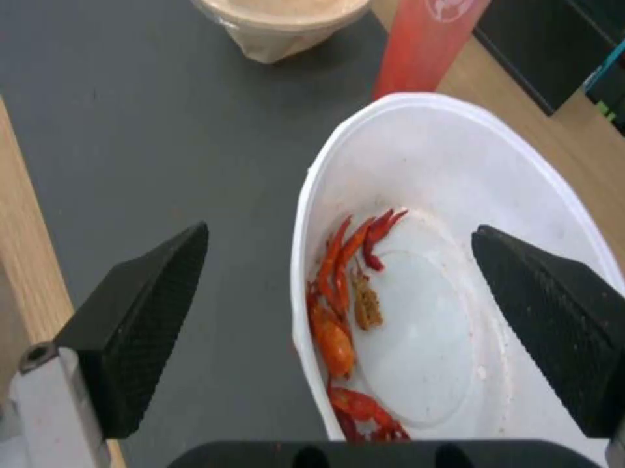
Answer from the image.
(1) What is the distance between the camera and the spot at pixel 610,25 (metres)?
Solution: 0.36 m
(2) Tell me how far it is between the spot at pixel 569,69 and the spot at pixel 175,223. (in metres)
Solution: 0.48 m
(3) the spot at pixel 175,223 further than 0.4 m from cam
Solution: Nope
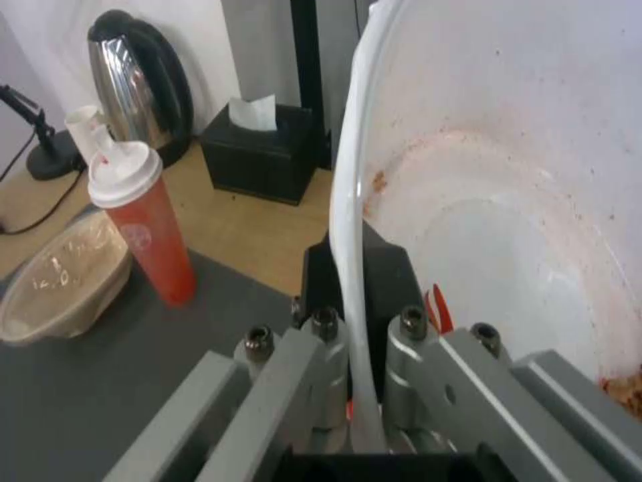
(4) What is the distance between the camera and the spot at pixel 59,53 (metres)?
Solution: 0.93 m
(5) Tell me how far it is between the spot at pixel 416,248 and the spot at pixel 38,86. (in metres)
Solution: 1.37 m
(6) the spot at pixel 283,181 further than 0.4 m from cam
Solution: Yep
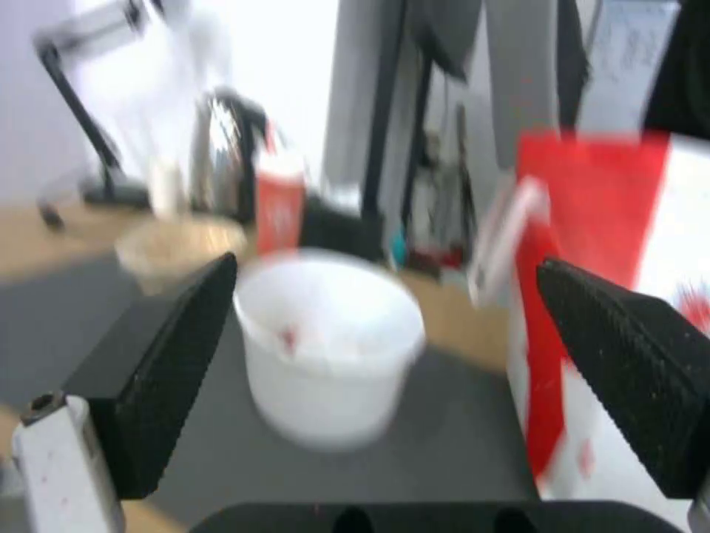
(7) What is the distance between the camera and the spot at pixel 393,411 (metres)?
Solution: 0.46 m
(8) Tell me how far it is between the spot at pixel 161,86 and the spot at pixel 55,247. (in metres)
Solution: 0.52 m
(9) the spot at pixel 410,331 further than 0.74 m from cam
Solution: Nope
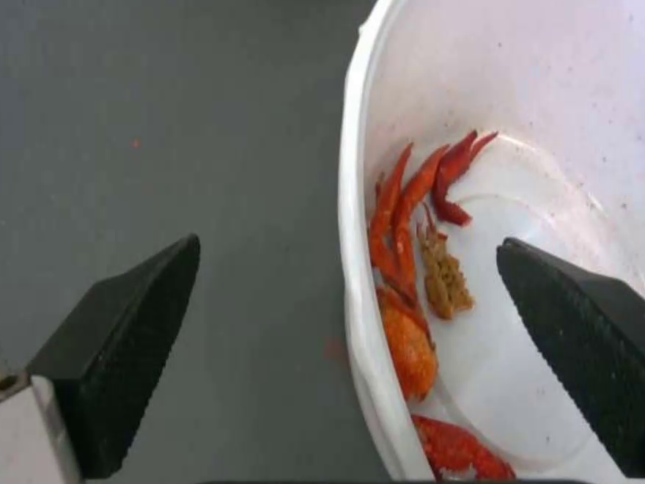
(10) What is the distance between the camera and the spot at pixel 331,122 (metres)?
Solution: 0.21 m
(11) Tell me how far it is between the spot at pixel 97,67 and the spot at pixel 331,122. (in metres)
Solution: 0.13 m
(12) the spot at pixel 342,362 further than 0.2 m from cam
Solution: Nope
